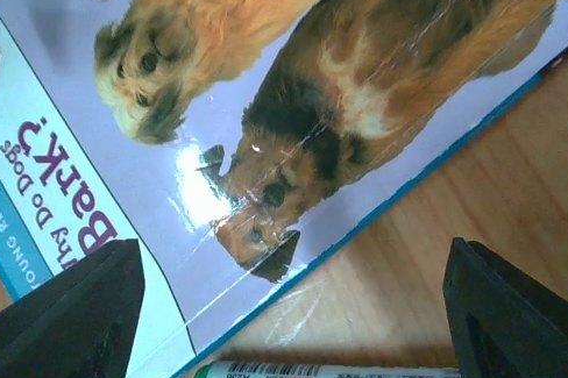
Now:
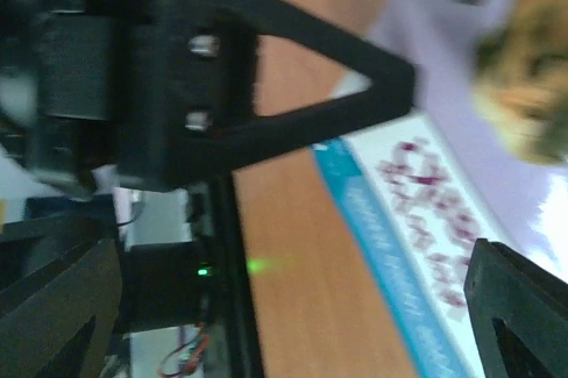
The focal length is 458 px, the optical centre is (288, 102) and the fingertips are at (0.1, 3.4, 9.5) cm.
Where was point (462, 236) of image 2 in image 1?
[80, 209]
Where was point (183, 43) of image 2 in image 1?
out of view
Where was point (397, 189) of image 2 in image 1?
[22, 169]
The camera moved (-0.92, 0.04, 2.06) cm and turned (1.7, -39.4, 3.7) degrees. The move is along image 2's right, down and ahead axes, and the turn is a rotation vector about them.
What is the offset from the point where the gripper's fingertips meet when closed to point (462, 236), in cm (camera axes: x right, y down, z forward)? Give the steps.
In image 1: (80, 209)
Lens distortion: too large to triangulate
Estimated depth ≈ 14.1 cm
Right of the camera = (x - centre x) * depth / focal length = (462 - 288) * 14.1 / 458 = 5.4 cm
Down from the camera = (y - centre y) * depth / focal length = (236 - 102) * 14.1 / 458 = 4.1 cm
From the fingertips = (right, down, depth) - fingertips = (5.4, 4.1, 14.1) - (0.1, 3.4, 9.5) = (5.3, 0.7, 4.6) cm
Between the fingers? no
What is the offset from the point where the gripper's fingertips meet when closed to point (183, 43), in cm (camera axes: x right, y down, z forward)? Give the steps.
In image 1: out of view, so can't triangulate
Estimated depth ≈ 12.0 cm
Right of the camera = (x - centre x) * depth / focal length = (183 - 288) * 12.0 / 458 = -2.8 cm
Down from the camera = (y - centre y) * depth / focal length = (43 - 102) * 12.0 / 458 = -1.5 cm
From the fingertips = (right, down, depth) - fingertips = (-2.8, -1.5, 12.0) - (0.1, 3.4, 9.5) = (-2.9, -4.9, 2.5) cm
Between the fingers? no
